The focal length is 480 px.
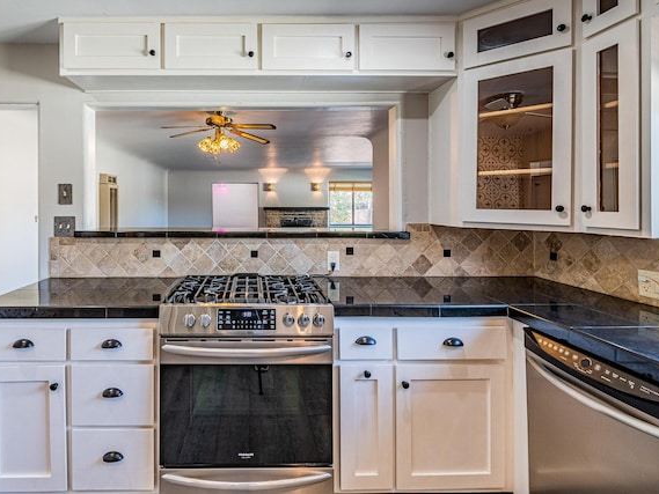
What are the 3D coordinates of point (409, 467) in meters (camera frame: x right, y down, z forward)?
(0.32, 0.90, 1.94)

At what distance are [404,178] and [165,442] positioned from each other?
173cm

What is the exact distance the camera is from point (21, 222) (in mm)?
4171

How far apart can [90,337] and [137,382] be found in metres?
0.25

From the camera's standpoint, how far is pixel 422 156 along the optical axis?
8.59 ft

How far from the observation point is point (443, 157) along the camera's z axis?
2434 mm

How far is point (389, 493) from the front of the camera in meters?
1.95

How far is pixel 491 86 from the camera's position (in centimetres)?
217

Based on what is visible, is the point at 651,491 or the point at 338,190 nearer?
the point at 651,491

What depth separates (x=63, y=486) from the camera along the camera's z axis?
6.15 ft

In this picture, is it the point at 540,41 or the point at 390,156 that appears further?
the point at 390,156

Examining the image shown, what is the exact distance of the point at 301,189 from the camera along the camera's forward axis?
9.28 metres

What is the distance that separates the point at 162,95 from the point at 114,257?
0.91m

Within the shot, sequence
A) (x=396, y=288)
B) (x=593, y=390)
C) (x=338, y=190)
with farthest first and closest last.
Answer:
1. (x=338, y=190)
2. (x=396, y=288)
3. (x=593, y=390)

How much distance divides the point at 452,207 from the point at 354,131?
2.60m

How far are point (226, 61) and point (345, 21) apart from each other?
59 centimetres

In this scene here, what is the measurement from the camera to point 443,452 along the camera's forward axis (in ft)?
6.37

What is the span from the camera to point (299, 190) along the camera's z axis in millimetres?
9282

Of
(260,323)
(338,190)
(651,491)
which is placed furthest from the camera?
(338,190)

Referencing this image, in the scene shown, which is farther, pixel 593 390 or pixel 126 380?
pixel 126 380

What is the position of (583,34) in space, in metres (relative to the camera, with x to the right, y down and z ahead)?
(0.98, -0.83, 1.86)

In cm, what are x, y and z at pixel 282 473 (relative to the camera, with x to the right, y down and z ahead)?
(-19, 91, 190)

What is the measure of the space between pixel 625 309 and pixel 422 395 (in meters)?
0.85
